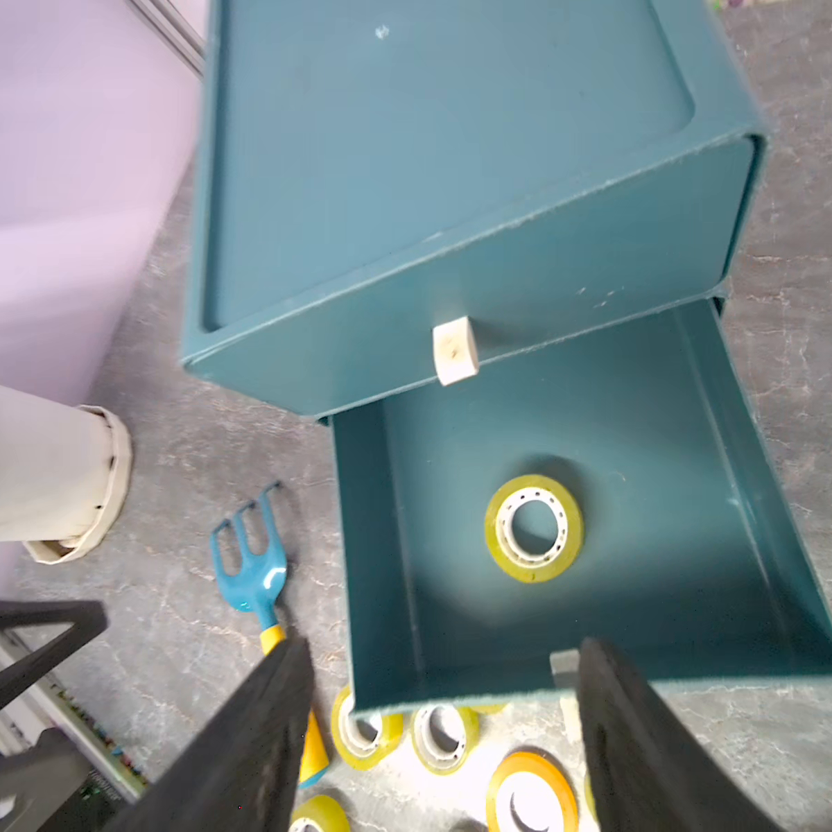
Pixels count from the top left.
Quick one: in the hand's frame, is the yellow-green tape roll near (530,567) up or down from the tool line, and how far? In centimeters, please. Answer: down: 8
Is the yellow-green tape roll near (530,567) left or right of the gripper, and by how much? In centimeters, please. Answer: right: 4
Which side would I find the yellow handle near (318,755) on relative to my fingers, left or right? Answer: left
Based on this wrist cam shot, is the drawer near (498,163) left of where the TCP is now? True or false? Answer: False
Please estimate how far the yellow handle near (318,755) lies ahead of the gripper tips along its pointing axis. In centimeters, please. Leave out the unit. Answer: 13
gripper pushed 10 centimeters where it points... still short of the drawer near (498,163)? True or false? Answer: False
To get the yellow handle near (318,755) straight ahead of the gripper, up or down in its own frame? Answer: down
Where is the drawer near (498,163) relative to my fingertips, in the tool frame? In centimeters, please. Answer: right: 2, then up: 9, then forward: 8
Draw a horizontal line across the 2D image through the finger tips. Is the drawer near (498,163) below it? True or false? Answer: False
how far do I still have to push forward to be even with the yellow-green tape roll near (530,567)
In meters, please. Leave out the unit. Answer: 0.11
